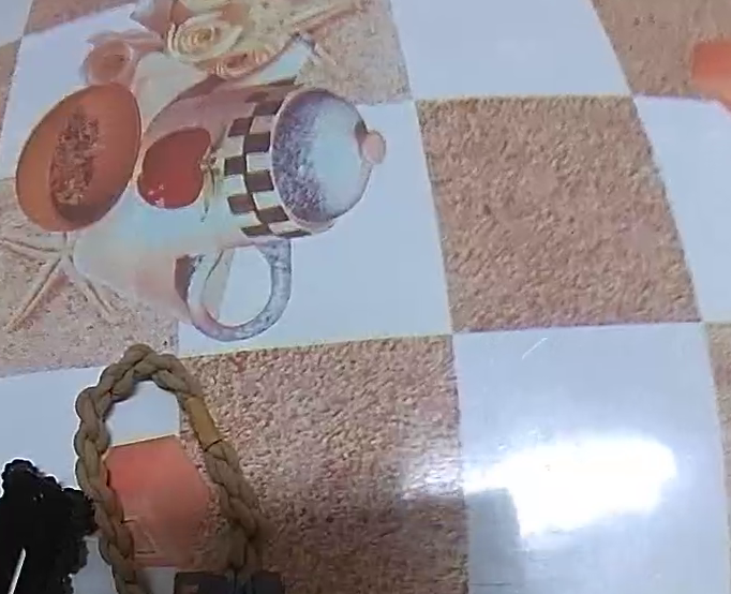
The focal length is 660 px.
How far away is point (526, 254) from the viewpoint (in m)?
0.155

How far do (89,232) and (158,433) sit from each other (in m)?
0.062

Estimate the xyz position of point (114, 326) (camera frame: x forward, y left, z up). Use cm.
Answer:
(15.8, 6.3, -0.6)

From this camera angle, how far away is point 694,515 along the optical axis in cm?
12.9

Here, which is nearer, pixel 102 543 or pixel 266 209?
pixel 102 543

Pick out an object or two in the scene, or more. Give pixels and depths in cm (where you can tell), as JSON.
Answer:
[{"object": "tan braided bracelet", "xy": [106, 492]}, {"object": "black scalloped snap clip", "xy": [13, 589], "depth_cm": 12.2}]

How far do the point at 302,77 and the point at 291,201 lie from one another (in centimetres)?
4.2

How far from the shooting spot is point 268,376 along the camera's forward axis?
5.86 inches

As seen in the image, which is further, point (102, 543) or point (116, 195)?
point (116, 195)

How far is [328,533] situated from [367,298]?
0.054 m

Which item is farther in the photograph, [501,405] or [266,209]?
[266,209]

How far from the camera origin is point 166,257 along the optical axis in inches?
6.44

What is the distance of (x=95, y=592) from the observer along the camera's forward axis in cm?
13.2

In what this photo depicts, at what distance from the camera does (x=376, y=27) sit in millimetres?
188

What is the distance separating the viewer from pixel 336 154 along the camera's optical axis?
0.559ft

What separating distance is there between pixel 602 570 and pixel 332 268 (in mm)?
92

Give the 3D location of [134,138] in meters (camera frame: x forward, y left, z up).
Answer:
(0.180, 0.064, 0.048)

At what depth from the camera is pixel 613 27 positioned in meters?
0.182
